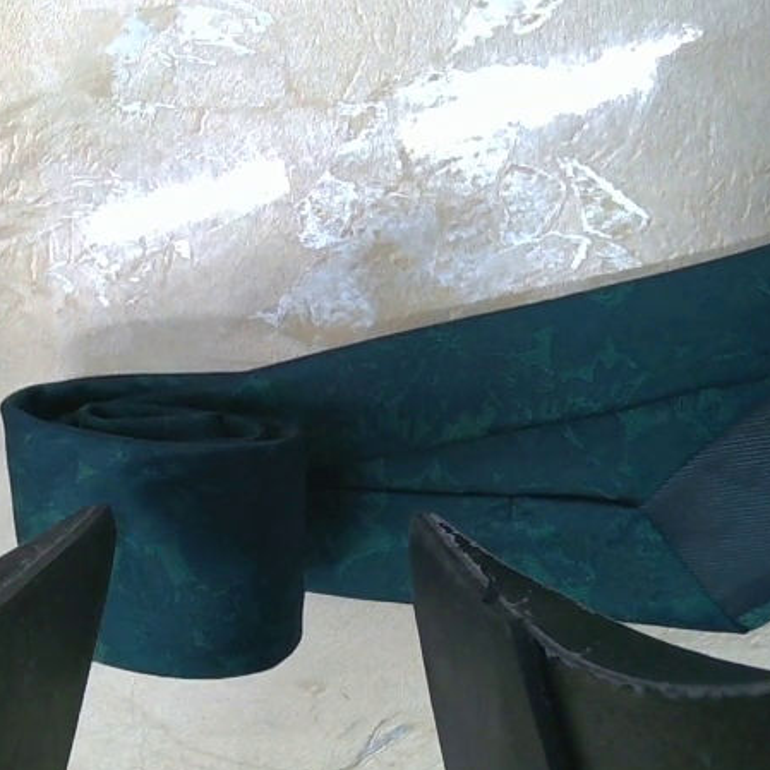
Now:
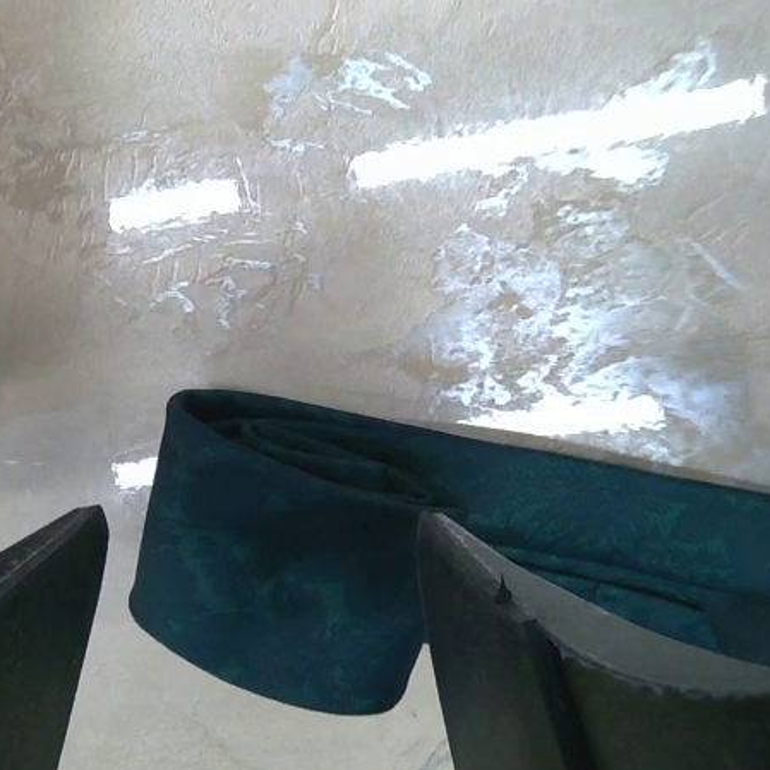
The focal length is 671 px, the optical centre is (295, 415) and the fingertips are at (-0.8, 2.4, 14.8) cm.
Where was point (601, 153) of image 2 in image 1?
[464, 76]
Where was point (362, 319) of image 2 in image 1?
[237, 285]
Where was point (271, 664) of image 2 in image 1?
[130, 636]
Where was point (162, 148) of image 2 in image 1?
[20, 126]
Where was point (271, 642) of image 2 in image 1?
[125, 613]
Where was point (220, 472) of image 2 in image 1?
[51, 458]
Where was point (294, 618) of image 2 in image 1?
[142, 584]
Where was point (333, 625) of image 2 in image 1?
[179, 585]
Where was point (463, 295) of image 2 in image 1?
[336, 250]
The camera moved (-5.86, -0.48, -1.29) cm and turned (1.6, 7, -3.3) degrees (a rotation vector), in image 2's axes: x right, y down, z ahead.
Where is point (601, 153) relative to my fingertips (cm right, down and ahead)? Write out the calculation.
In image 1: (464, 76)
Lens distortion: small
Without the rotation = (464, 76) rotated by (-1.6, -7, 3.3) degrees = (395, 115)
Shift in x = 395 - 601 = -206 px
Pixels from centre = 395 - 295 = 100 px
Depth = (focal length * move right - pixels from centre * move ahead) / shift = (671 * (-5.86) - 100 * (-1.29)) / (-206) = (-3932.06 - (-129)) / (-206) = -3803.06 / (-206) = 18.5 cm
Right of the camera: about 8.5 cm
Down from the camera: about -7.3 cm
From the fingertips = (right, down, depth) - fingertips = (8.5, -7.3, 18.5) - (-0.8, 2.4, 14.8) = (9.3, -9.7, 3.7) cm
Between the fingers? no
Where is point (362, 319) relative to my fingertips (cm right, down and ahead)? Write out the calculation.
In image 1: (237, 285)
Lens distortion: small
Without the rotation = (237, 285) rotated by (-1.6, -7, 3.3) degrees = (161, 297)
Shift in x = 161 - 362 = -201 px
Pixels from centre = 161 - 295 = -134 px
Depth = (focal length * move right - pixels from centre * move ahead) / shift = (671 * (-5.86) - (-134) * (-1.29)) / (-201) = (-3932.06 - 172.86) / (-201) = -4104.92 / (-201) = 20.4 cm
Right of the camera = (x - centre x) * depth / focal length = (362 - 295) * 20.4 / 671 = 2.0 cm
Down from the camera = (y - centre y) * depth / focal length = (319 - 415) * 20.4 / 671 = -2.9 cm
From the fingertips = (right, down, depth) - fingertips = (2.0, -2.9, 20.4) - (-0.8, 2.4, 14.8) = (2.8, -5.3, 5.6) cm
Between the fingers? no
